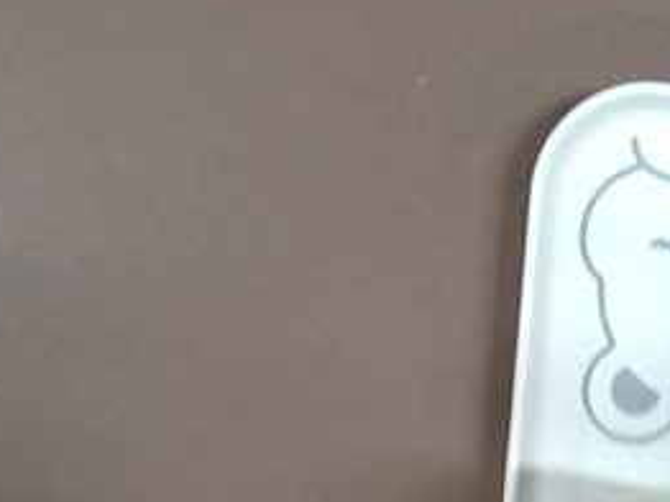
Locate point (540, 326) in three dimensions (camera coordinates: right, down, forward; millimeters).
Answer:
(61, 23, 290)

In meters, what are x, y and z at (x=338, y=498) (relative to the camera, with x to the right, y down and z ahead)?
(0.001, 0.075, 0.292)

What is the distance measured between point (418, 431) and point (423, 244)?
0.182 feet

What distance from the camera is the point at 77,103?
0.982ft

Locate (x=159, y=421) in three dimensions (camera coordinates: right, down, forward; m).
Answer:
(-0.052, 0.051, 0.294)

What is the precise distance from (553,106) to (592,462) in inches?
4.16

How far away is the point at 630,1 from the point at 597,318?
0.093m

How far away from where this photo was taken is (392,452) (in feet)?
0.960

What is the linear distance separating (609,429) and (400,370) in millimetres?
65

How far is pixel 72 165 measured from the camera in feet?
0.980

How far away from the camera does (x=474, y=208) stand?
0.971 feet

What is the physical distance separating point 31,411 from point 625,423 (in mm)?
177

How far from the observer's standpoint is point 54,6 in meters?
0.301

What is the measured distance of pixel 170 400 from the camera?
0.967 feet

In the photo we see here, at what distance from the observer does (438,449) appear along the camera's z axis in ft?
0.959

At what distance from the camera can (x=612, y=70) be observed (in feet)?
0.975

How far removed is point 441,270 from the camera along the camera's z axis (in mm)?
295

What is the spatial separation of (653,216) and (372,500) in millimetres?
118
